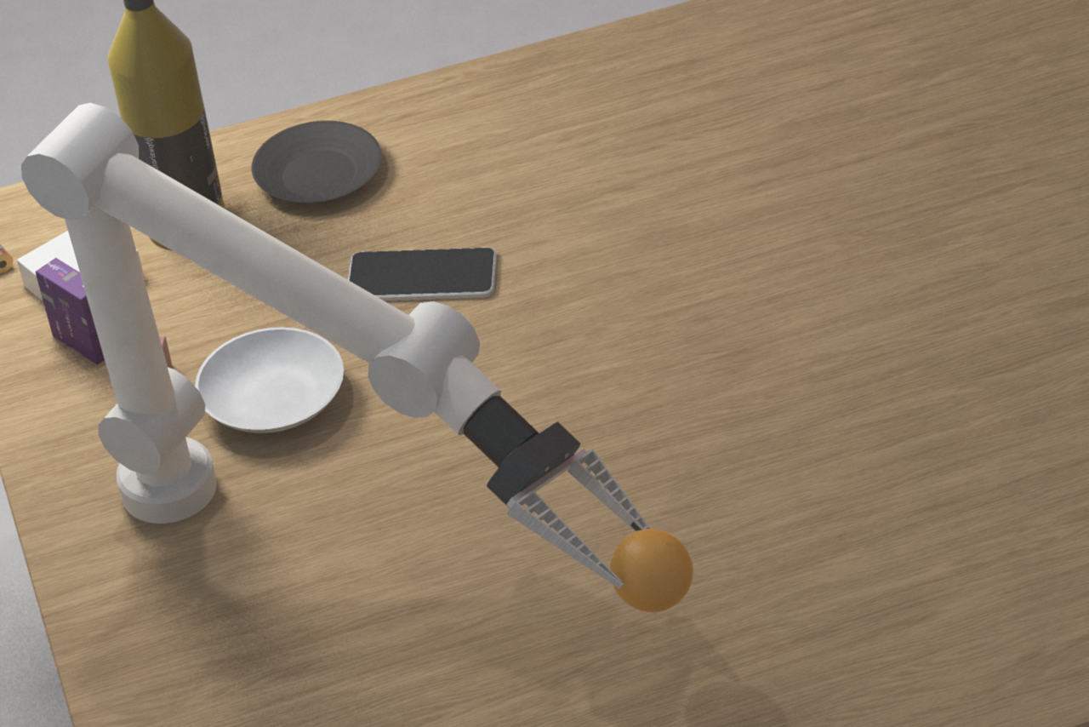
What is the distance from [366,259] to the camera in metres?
2.875

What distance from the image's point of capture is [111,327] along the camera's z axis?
2471mm

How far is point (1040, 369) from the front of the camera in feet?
8.798

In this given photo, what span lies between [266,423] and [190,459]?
113mm

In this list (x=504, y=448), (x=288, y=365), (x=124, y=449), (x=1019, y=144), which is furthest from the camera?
(x=1019, y=144)

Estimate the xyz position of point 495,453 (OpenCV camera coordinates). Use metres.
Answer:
(-0.043, 0.079, 2.376)

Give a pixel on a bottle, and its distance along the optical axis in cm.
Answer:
[163,99], 278.6 cm

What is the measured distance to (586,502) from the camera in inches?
102.19

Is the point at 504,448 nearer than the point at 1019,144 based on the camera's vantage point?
Yes

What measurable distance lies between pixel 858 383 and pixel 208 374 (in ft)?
2.148

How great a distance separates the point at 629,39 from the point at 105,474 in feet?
2.820

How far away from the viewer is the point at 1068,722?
235.4cm

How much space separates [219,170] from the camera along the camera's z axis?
3021 millimetres

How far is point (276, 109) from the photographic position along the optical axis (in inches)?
165.08

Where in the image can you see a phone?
(425,273)

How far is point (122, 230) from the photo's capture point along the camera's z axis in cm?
241.3

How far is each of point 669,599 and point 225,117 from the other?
2.034 meters

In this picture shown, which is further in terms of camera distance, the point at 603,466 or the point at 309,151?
the point at 309,151

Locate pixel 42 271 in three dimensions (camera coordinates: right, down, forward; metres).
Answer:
(-0.516, -0.095, 2.773)
